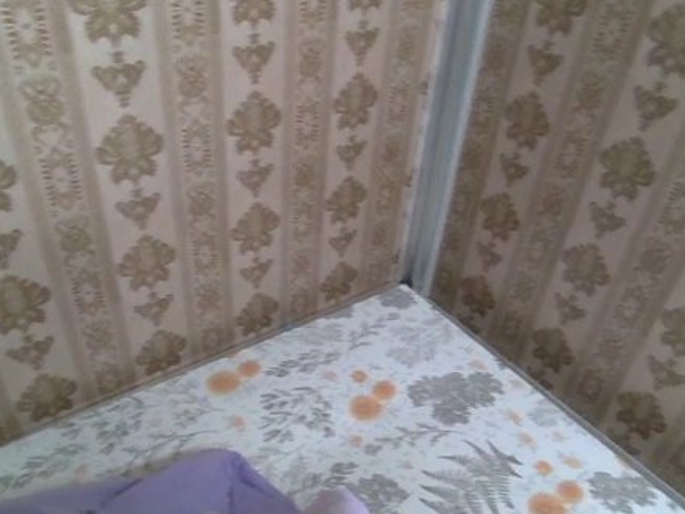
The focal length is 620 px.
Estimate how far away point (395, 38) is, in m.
0.722
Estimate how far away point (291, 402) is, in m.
0.759
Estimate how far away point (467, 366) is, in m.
0.835
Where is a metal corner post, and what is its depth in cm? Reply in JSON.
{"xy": [439, 123], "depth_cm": 83.1}
